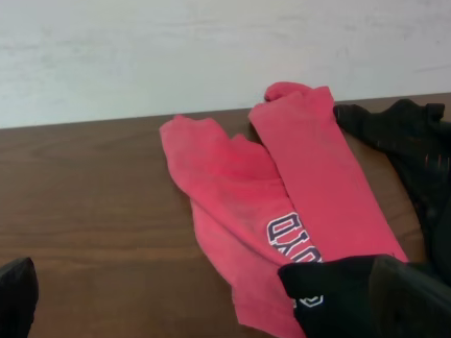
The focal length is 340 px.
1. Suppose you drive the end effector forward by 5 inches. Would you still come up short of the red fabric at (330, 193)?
Yes
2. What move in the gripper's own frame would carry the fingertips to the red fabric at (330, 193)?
5.4 inches right, 4.4 inches down and 9.7 inches forward
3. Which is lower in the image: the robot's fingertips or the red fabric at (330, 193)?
The robot's fingertips
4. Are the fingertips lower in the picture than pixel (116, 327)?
No
